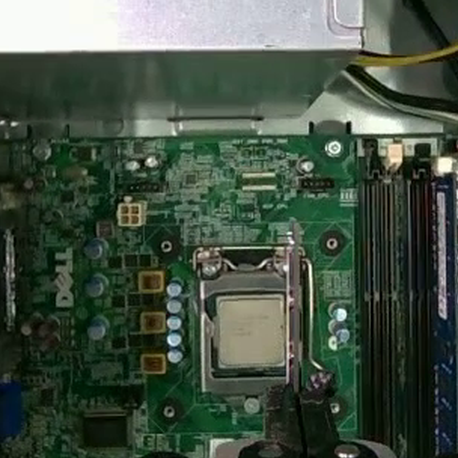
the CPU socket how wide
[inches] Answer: 1.7 inches
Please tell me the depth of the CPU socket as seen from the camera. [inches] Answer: 10.5 inches
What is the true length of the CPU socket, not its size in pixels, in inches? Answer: 2.6 inches
